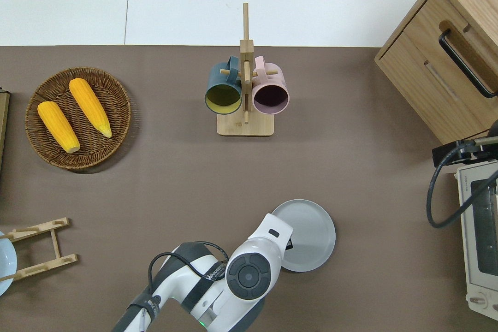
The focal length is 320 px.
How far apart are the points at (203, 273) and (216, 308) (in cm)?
5.9
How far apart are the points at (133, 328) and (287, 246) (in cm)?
39.4
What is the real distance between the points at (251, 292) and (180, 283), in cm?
12.4
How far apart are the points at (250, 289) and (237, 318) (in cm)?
6.9
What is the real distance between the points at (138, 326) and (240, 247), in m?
0.183
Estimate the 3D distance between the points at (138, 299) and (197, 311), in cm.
10.1
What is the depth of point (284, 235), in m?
0.634
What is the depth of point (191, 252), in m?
0.548
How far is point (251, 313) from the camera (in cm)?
52.3
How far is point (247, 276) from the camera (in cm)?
48.8
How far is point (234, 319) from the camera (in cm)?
51.2
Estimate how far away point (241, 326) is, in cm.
52.1
